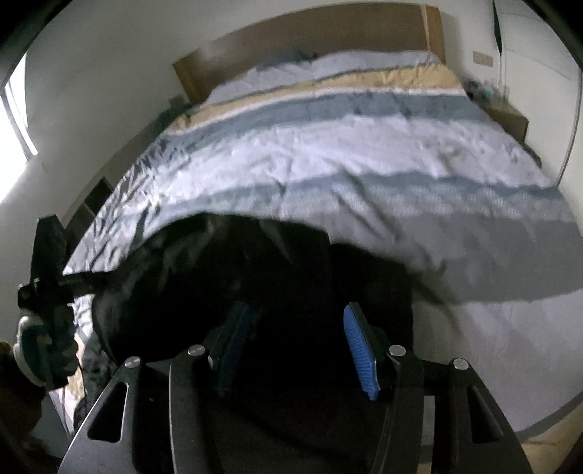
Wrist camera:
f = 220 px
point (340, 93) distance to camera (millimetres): 755
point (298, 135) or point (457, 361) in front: point (457, 361)
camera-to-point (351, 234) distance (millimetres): 321
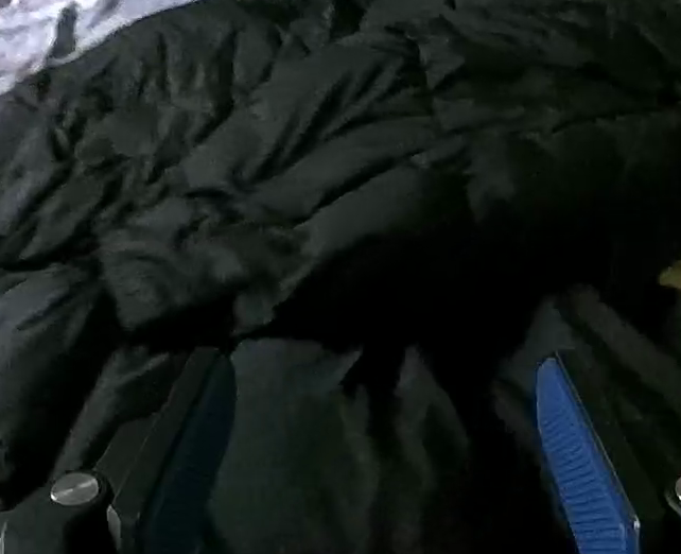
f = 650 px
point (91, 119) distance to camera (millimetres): 477
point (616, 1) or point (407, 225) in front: point (407, 225)
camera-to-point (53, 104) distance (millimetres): 506
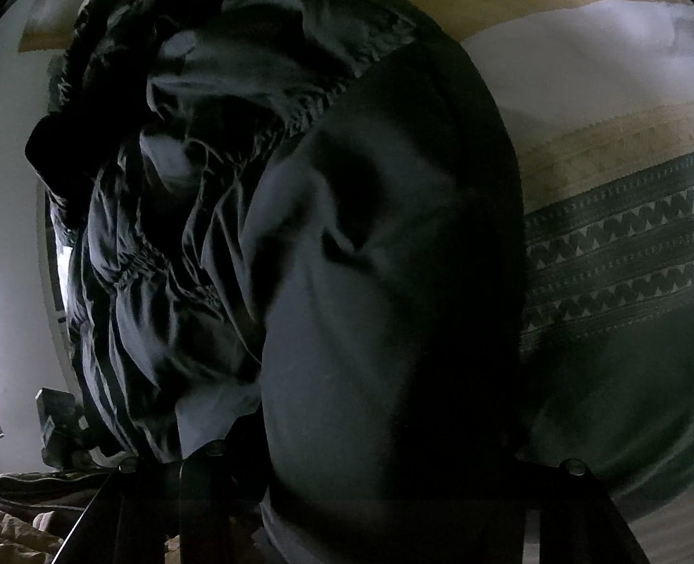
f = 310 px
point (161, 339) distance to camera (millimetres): 237
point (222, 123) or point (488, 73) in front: point (488, 73)
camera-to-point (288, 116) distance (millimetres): 172
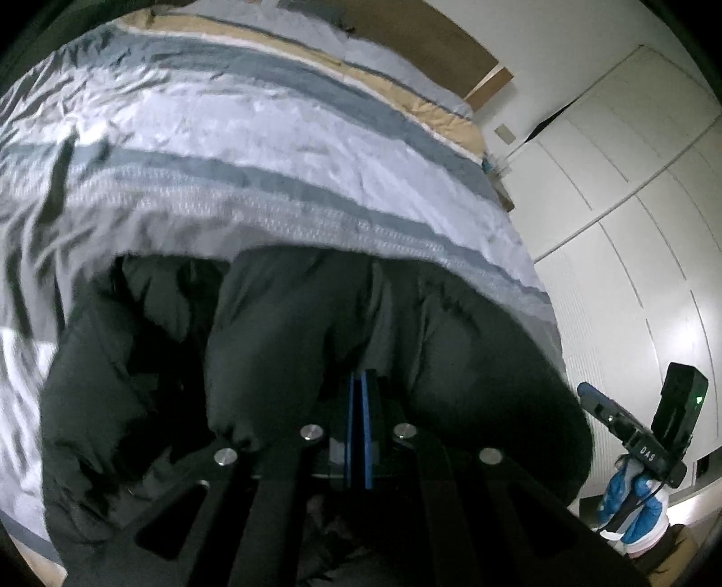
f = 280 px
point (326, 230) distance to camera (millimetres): 335
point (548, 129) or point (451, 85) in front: point (451, 85)
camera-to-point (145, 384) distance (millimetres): 98
